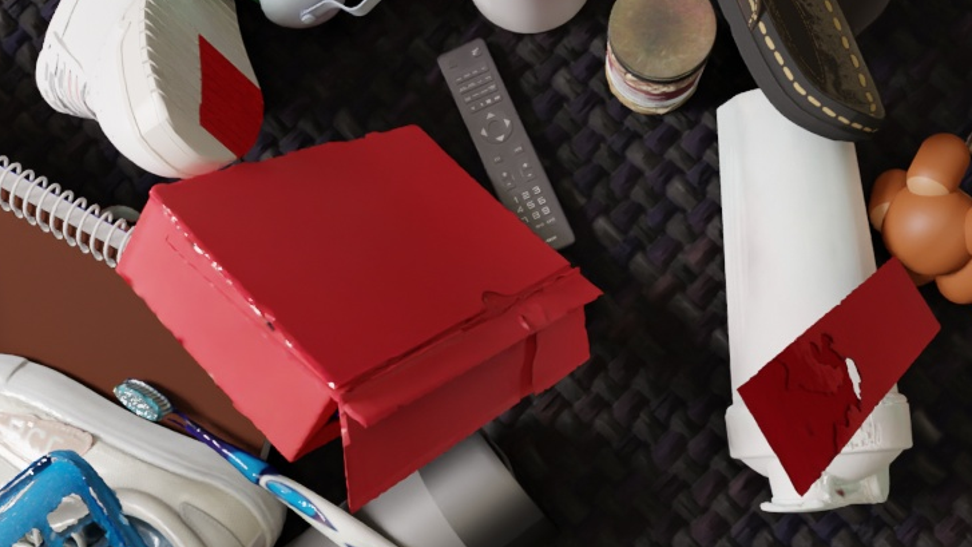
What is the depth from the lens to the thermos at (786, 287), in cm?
66.3
